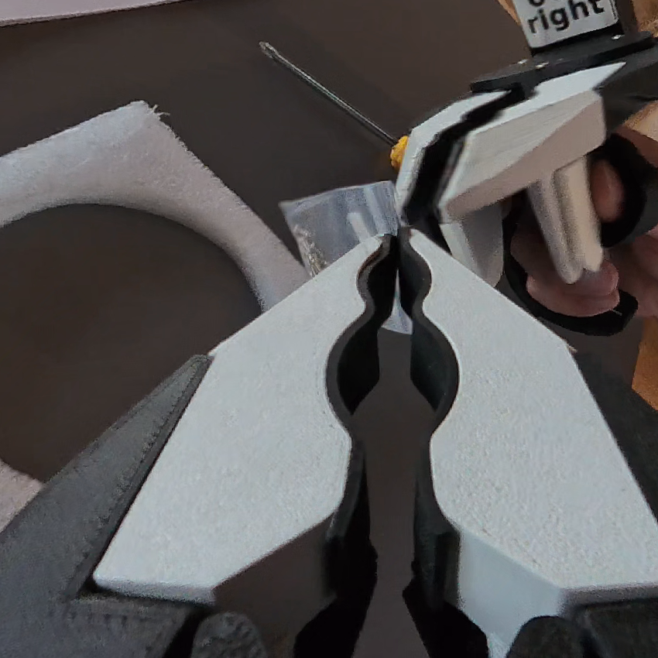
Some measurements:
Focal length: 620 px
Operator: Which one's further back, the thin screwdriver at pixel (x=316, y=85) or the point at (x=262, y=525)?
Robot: The thin screwdriver at pixel (x=316, y=85)
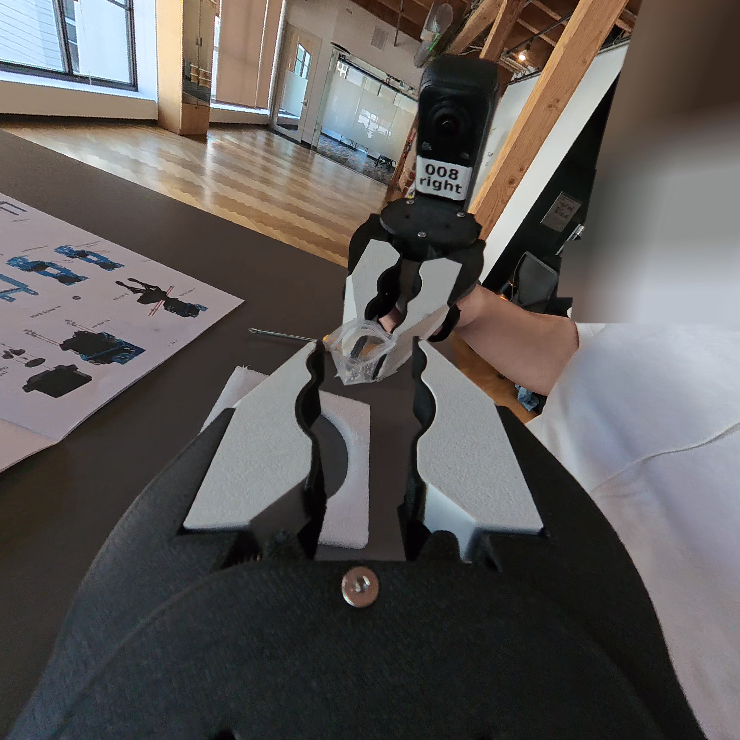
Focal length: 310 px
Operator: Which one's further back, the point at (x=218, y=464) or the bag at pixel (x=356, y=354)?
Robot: The bag at pixel (x=356, y=354)
